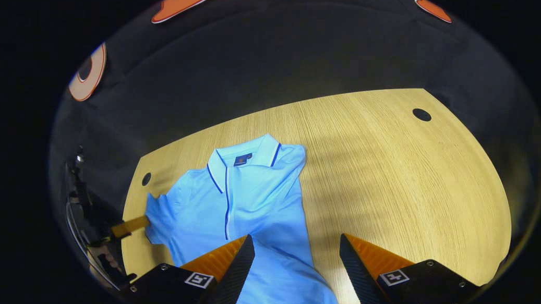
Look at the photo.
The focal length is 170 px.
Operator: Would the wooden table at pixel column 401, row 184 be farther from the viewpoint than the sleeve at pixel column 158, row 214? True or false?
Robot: False
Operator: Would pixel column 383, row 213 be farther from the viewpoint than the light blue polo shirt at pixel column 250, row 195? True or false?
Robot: False
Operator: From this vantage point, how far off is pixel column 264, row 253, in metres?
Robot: It's roughly 0.207 m from the lens.
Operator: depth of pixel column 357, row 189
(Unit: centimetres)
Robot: About 23.3 cm.
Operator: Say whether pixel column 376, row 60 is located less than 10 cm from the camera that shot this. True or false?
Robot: False
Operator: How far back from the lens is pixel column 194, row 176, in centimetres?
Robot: I'd say 36.6 cm.
